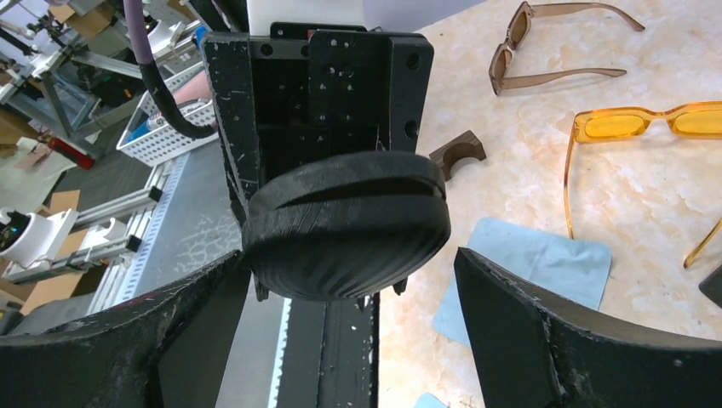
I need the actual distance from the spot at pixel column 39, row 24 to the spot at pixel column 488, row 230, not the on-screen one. 120.2 inches
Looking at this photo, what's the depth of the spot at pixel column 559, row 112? Around 17.5 inches.
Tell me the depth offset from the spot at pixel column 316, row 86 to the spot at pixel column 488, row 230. 8.6 inches behind.
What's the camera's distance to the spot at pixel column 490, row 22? Maybe 23.4 inches.
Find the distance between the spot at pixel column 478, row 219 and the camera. 16.6 inches, roughly.
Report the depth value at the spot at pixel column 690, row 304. I'd estimate 11.6 inches.
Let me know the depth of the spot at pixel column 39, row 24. About 88.9 inches.
